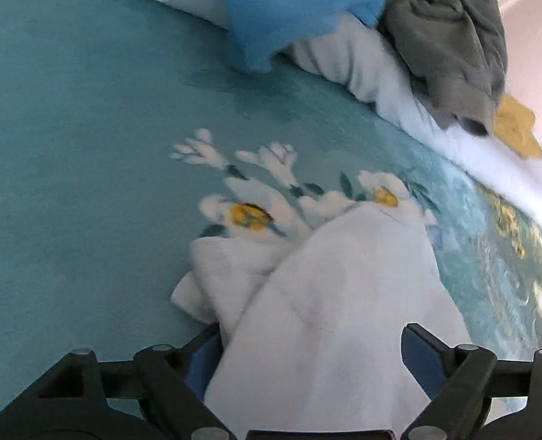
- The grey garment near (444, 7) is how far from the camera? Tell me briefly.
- Looks like 324 millimeters.
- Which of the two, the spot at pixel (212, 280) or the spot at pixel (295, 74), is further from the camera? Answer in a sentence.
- The spot at pixel (295, 74) is farther.
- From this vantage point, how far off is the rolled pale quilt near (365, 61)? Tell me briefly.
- Somewhere near 313 millimeters.
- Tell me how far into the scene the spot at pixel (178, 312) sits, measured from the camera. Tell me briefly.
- Depth: 153 millimeters.
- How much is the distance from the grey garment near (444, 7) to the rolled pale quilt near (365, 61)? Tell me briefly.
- 131 millimeters or so.
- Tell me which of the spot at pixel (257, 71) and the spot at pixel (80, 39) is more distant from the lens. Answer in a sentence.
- I think the spot at pixel (257, 71).
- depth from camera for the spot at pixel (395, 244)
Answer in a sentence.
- The camera is 187 millimeters from the spot at pixel (395, 244).
